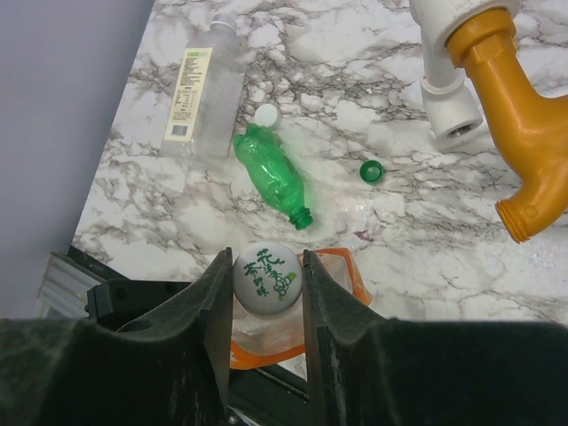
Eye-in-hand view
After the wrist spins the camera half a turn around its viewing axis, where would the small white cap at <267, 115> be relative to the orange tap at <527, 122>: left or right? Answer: Right.
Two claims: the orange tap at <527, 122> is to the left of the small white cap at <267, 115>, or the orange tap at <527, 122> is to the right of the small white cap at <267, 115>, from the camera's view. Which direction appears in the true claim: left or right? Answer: Right.
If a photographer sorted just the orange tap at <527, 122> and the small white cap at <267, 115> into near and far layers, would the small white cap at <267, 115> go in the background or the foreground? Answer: The background.
